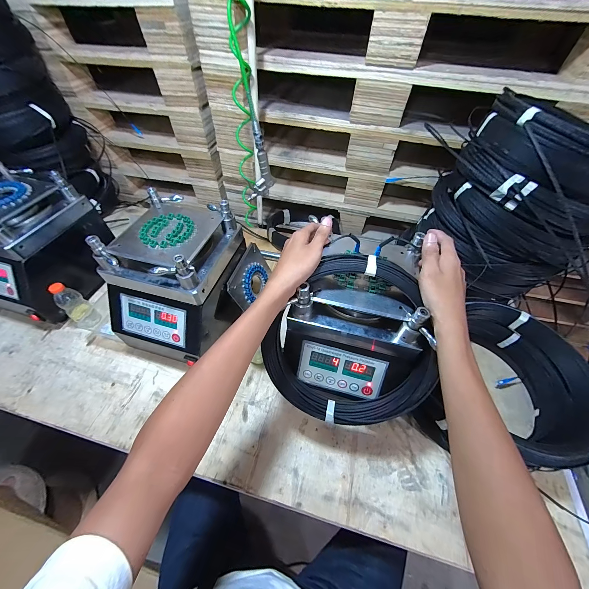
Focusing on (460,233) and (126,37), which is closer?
(460,233)

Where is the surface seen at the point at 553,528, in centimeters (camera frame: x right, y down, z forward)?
(23.8, 21.5, 22.7)

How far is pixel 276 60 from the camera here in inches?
25.49

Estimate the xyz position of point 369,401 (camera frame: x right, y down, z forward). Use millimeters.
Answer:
(132, 189, 436)

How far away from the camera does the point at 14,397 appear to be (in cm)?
56.3

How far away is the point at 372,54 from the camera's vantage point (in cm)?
58.8

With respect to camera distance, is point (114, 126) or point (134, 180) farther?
point (134, 180)

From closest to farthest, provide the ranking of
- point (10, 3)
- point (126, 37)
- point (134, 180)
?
1. point (10, 3)
2. point (134, 180)
3. point (126, 37)

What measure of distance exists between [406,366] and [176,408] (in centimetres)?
37.7

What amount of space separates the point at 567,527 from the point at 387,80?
98.4 centimetres

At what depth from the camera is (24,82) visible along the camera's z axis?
682 mm

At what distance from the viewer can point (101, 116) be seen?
94.0 cm

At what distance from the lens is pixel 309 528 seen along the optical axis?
3.052 ft

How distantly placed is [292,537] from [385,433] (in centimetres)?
77.3

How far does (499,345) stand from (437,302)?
40.7 centimetres

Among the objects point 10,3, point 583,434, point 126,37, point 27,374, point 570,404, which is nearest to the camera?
point 583,434

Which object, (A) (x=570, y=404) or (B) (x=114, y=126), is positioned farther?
(B) (x=114, y=126)

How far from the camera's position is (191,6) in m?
0.60

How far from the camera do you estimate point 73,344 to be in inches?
25.30

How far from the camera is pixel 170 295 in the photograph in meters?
0.46

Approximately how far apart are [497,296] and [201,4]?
39.59 inches

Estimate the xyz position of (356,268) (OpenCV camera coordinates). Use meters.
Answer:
(0.094, -0.039, 0.375)

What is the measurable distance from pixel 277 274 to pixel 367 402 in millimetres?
279
